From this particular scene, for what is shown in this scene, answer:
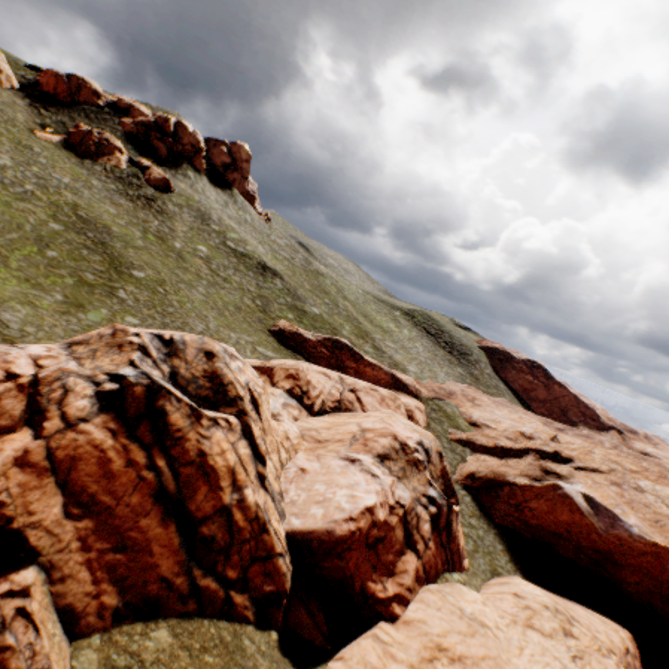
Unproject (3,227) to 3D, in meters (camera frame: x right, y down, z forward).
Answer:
(-22.73, -7.26, 32.73)

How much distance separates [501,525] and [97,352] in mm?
33347

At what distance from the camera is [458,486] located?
40.3 meters

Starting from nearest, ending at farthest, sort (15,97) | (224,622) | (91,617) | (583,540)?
(91,617), (224,622), (583,540), (15,97)

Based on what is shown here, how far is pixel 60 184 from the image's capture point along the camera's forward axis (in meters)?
44.1

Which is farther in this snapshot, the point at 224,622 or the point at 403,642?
the point at 403,642

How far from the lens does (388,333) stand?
2674 inches

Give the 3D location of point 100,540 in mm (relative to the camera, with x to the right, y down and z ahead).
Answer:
(-8023, 7081, 15841)

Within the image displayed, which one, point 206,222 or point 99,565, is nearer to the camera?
point 99,565

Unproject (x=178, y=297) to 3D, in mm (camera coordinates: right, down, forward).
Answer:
(-12691, -2891, 38539)

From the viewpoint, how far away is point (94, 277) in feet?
112

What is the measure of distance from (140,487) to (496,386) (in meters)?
66.9

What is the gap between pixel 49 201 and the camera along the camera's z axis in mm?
40067

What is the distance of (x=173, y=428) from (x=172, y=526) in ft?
12.1

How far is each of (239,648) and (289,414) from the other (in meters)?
16.0

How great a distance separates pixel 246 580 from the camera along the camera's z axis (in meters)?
18.7

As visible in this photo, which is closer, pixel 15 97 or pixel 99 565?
pixel 99 565

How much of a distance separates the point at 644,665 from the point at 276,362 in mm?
32918

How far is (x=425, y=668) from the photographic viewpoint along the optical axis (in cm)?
1913

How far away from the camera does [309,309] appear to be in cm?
5611

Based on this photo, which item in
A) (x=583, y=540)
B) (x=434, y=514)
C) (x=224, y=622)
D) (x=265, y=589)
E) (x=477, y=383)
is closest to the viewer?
(x=224, y=622)

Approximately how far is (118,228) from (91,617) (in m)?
36.0

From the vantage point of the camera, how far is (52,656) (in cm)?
1294
